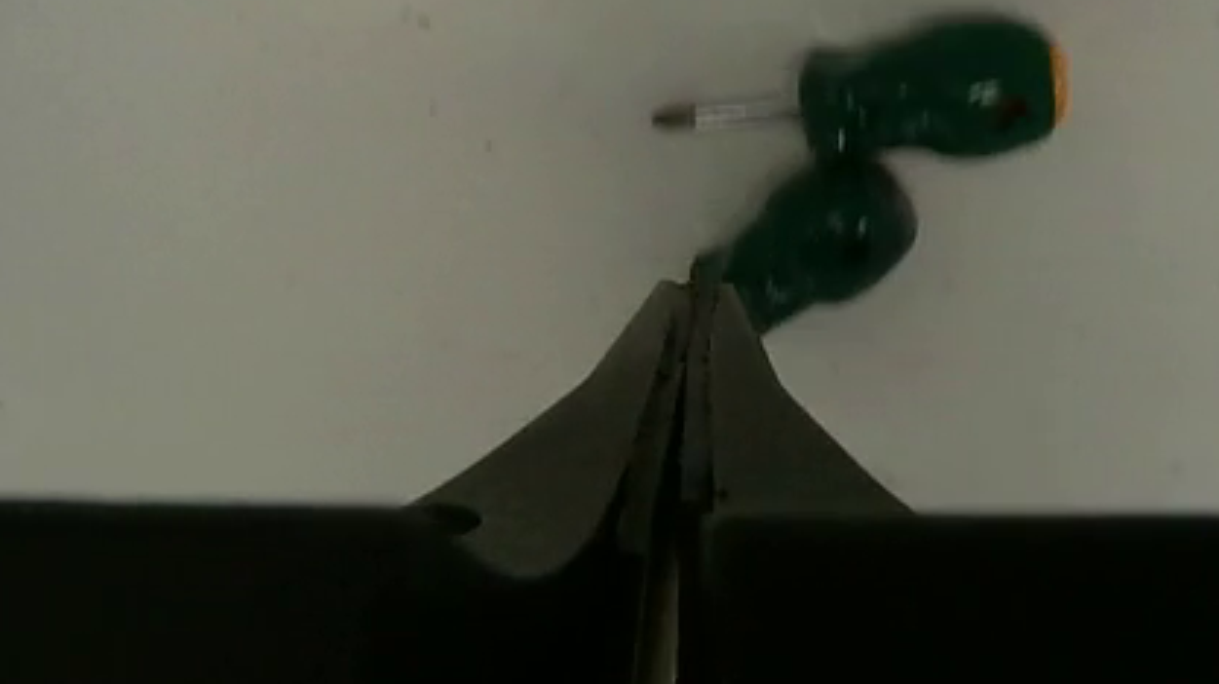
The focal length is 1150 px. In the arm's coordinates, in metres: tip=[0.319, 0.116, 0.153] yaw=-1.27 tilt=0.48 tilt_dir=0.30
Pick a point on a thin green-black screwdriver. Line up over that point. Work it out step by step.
Thin green-black screwdriver: at (969, 89)
Where the gripper would land: (722, 16)
Gap right in the picture ≈ 0.056 m
Gap up in the picture ≈ -0.008 m
Picture right, in the arm's axes = (cos(yaw), sin(yaw)) = (cos(-1.27), sin(-1.27)) = (0.296, -0.955)
Picture up, in the arm's axes = (-sin(yaw), cos(yaw)) = (0.955, 0.296)
Move = gap right * picture right + gap up * picture up = 0.056 * (0.296, -0.955) + (-0.008) * (0.955, 0.296) = (0.009, -0.056) m
Goal = tip + move = (0.319, 0.116) + (0.009, -0.056) = (0.328, 0.060) m
Length of the move = sqrt(0.009^2 + (-0.056)^2) = 0.057 m
Already lined up (within 0.02 m)? 0.057 >= 0.02, so no
